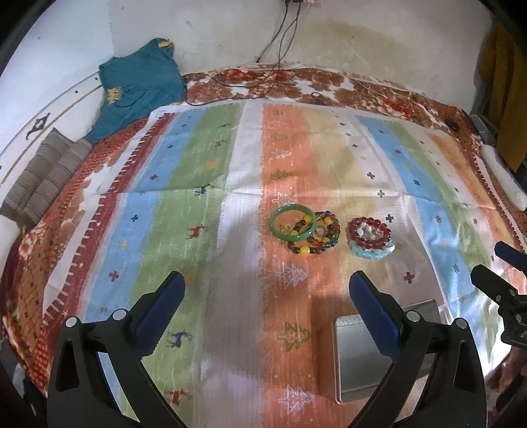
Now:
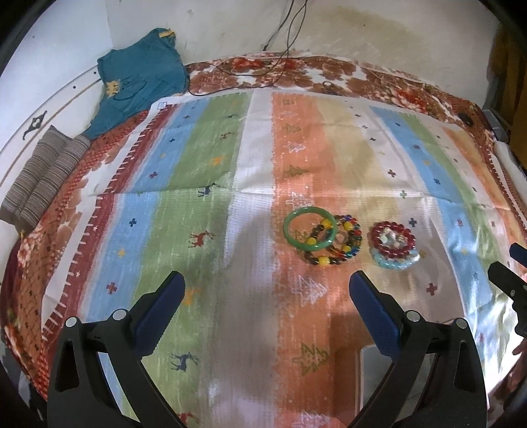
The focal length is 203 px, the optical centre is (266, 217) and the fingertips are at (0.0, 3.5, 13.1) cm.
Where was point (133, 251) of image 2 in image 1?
[135, 243]
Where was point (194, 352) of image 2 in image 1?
[188, 330]
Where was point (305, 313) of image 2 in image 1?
[288, 294]
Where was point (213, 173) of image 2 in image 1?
[208, 176]
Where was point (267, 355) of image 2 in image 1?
[254, 331]
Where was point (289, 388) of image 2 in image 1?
[275, 363]
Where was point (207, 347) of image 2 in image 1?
[200, 324]
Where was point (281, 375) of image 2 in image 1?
[266, 350]
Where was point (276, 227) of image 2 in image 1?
[263, 222]
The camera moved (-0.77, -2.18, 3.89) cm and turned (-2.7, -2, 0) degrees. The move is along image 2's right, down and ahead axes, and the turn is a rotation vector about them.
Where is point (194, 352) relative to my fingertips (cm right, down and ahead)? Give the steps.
Same point in image 1: (188, 330)
Lens distortion: too large to triangulate
Estimated depth ≈ 17.6 cm
Right of the camera ≈ -8.0 cm
Down from the camera ≈ 14.9 cm
From the fingertips = (right, down, depth) - fingertips = (-8.0, 14.9, 17.6) - (0.0, 3.5, 13.1) = (-8.0, 11.4, 4.5) cm
Between the fingers? no
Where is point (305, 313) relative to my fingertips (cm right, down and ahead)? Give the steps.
Same point in image 1: (288, 294)
Lens distortion: too large to triangulate
Estimated depth ≈ 20.7 cm
Right of the camera ≈ 4.4 cm
Down from the camera ≈ 10.8 cm
From the fingertips = (right, down, depth) - fingertips = (4.4, 10.8, 20.7) - (0.0, 3.5, 13.1) = (4.4, 7.3, 7.6) cm
Between the fingers? no
